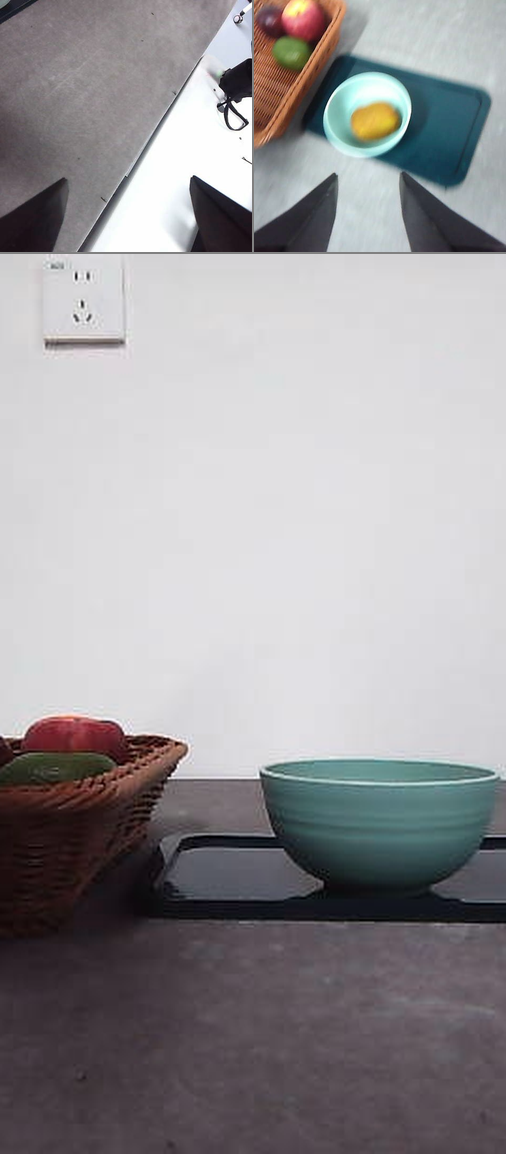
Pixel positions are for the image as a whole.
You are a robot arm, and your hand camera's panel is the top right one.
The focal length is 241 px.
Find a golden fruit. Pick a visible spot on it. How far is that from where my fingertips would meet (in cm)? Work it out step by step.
Where the fingertips would meet: pixel (369, 180), depth ≈ 12.3 cm
Golden fruit: pixel (292, 53), depth ≈ 39.9 cm
Ahead = object depth - fingertip depth = 39.9 - 12.3 = 27.6 cm
Right of the fingertips ≈ -12.5 cm
Down from the fingertips ≈ -14.4 cm
Total distance = sqrt(ahead^2 + right^2 + down^2) = sqrt(27.6^2 + (-12.5)^2 + (-14.4)^2) = 33.5 cm
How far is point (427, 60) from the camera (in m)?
0.407
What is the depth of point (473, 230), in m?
0.072
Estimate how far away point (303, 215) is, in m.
0.082
